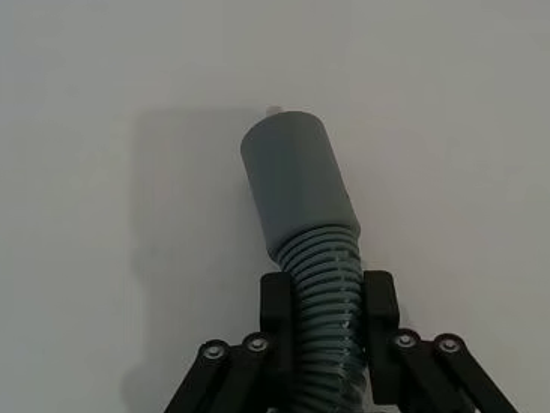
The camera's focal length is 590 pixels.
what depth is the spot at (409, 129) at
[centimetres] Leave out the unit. 21.4
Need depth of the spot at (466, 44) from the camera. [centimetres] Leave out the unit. 23.0
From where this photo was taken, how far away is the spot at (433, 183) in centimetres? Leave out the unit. 20.3
